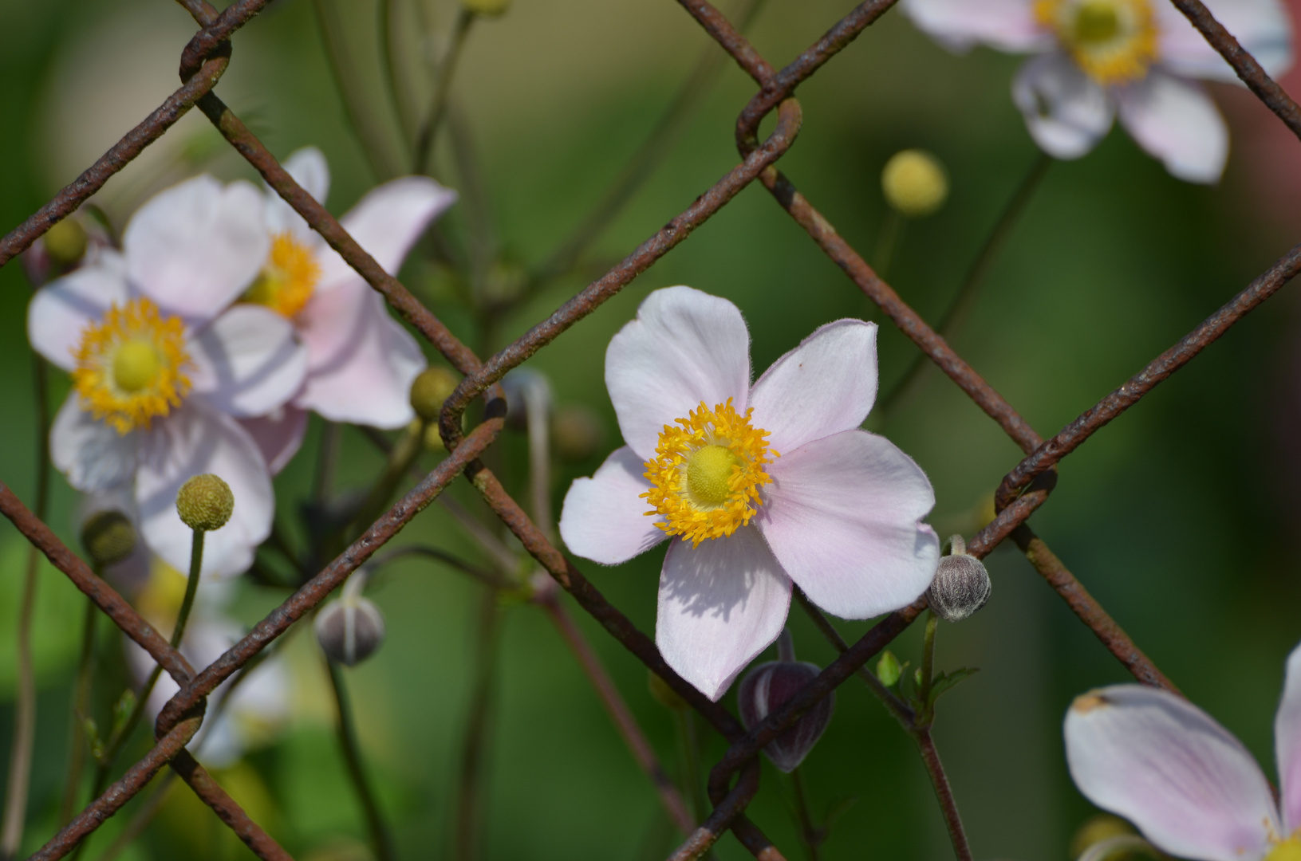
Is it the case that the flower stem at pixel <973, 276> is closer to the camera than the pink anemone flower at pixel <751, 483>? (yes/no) No
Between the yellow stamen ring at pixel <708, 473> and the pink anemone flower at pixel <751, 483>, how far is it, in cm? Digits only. 0.6
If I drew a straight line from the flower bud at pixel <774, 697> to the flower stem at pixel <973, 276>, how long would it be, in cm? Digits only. 11.7
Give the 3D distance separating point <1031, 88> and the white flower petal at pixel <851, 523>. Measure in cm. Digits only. 12.8
